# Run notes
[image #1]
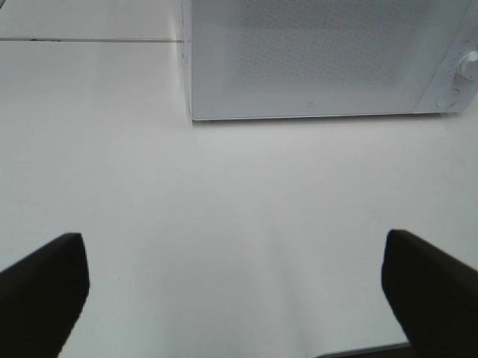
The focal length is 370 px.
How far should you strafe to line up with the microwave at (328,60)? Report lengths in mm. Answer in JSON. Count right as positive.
{"right_mm": 124}
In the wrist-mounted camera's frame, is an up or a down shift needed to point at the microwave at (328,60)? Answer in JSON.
{"answer": "up"}
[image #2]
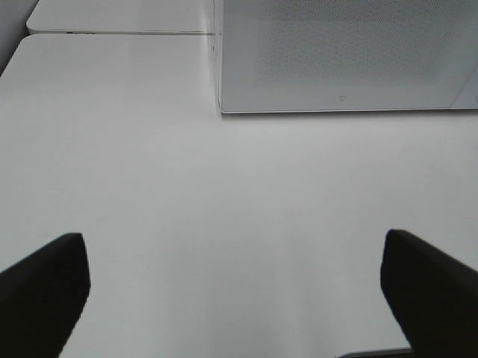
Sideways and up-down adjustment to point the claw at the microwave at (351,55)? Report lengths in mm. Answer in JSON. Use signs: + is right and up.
{"right_mm": 149, "up_mm": 33}
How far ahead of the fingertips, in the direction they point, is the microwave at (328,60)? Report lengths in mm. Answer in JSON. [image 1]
{"answer_mm": 392}
